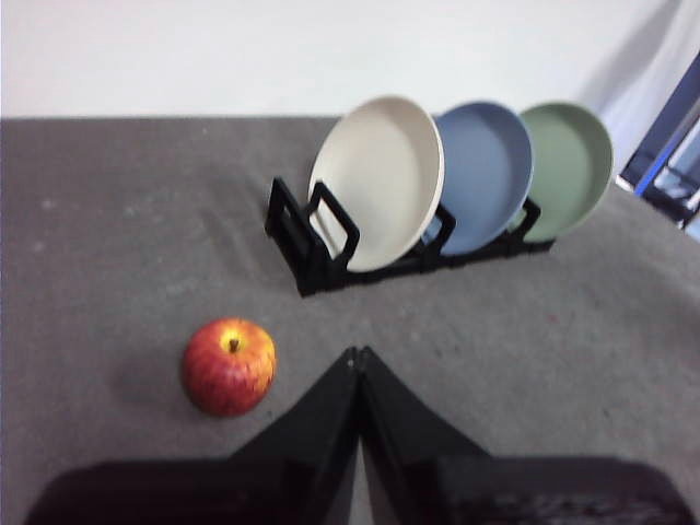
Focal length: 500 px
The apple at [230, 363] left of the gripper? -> Yes.
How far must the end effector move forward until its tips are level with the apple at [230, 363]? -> 0.223 m.
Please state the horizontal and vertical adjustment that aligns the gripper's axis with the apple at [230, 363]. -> Left by 0.098 m / down by 0.134 m.
